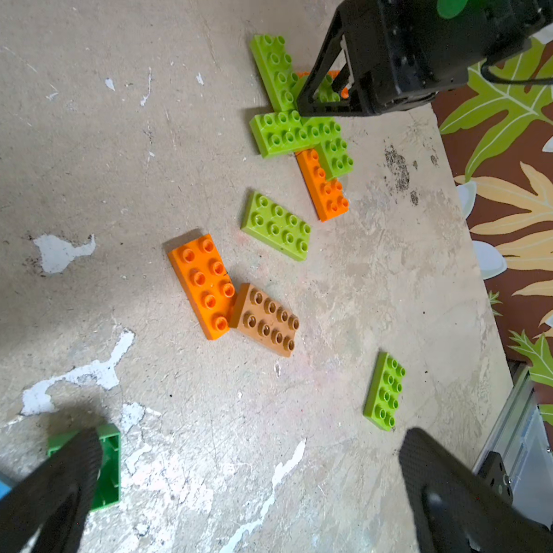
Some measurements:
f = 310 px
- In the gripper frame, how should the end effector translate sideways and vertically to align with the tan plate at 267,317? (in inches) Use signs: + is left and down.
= [-0.4, 1.6]
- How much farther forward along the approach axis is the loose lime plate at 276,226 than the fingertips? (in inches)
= 7.0
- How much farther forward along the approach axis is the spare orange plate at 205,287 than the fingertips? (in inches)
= 4.8
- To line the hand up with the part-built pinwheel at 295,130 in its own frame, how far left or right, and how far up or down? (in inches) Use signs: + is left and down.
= [-1.4, -2.7]
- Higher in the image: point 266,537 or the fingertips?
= the fingertips
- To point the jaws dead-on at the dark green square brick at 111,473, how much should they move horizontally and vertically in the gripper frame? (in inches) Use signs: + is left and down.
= [2.8, 2.6]
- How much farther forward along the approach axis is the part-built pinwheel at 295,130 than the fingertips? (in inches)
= 9.1
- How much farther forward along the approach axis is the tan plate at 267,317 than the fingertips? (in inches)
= 4.9
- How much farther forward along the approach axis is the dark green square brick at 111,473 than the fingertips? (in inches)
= 1.3
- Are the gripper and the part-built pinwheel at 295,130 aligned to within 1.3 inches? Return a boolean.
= false
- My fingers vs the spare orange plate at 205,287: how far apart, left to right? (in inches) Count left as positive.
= 1.3
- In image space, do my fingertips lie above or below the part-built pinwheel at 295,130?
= below
